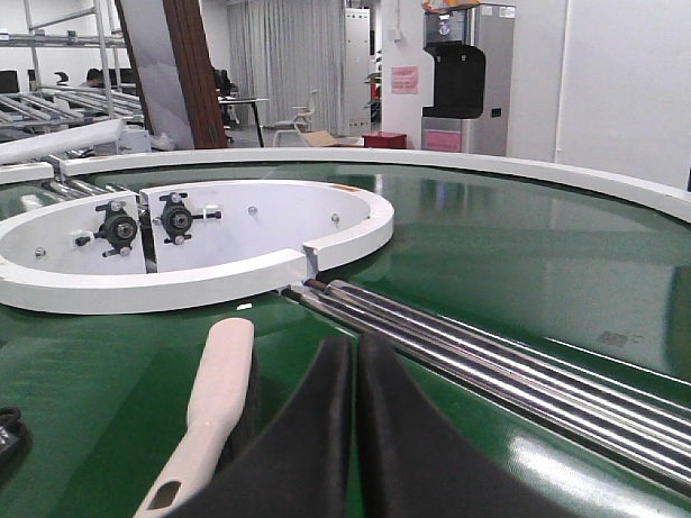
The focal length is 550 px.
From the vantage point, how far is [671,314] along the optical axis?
600 millimetres

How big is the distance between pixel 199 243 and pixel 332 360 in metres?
1.088

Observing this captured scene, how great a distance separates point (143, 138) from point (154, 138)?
16.1cm

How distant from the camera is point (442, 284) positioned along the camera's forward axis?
0.701 metres

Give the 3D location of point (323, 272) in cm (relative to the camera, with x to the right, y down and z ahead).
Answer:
(-3.0, 1.8, 75.1)

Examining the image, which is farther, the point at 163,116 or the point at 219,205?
the point at 163,116

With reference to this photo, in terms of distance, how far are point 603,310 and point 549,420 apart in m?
0.234

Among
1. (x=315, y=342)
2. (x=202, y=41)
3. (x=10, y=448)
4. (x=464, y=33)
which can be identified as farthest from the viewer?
(x=464, y=33)

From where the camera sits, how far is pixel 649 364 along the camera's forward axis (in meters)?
0.506

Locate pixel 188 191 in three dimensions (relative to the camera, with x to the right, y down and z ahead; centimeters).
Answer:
(-32.0, -13.8, 113.2)

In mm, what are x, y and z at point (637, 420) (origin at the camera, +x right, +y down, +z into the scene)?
(222, 123, 430)

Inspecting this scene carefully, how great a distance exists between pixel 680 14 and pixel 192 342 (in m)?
3.159

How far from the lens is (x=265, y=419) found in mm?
444

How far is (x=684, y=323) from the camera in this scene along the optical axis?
1.898ft

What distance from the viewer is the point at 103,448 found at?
0.414 meters

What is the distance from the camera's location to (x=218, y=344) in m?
0.441

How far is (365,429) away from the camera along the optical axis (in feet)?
0.321

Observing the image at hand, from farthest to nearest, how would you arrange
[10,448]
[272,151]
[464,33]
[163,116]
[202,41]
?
[464,33]
[163,116]
[202,41]
[272,151]
[10,448]

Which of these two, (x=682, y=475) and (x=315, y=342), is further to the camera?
(x=315, y=342)

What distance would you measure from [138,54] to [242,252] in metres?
1.416

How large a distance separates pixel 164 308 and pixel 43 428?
0.202m

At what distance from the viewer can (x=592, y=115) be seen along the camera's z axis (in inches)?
126.11

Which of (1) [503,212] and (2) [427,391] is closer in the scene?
(2) [427,391]
